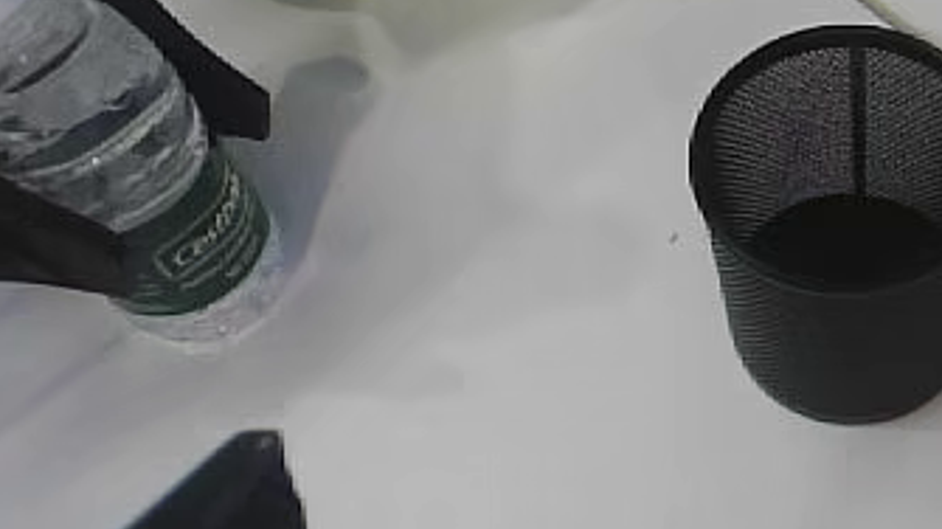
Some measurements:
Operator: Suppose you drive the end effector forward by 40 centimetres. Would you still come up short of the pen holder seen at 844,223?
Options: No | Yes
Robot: No
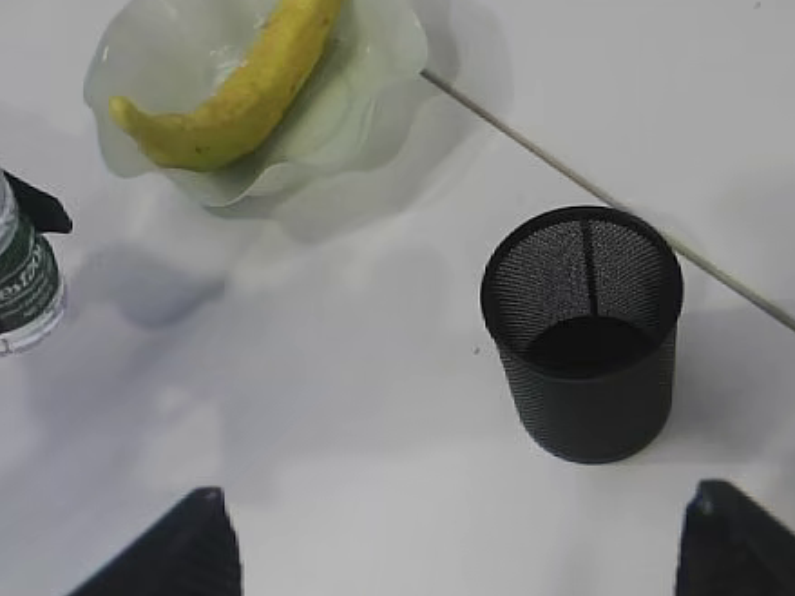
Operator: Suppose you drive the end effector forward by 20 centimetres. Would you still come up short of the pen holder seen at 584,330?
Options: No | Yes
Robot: Yes
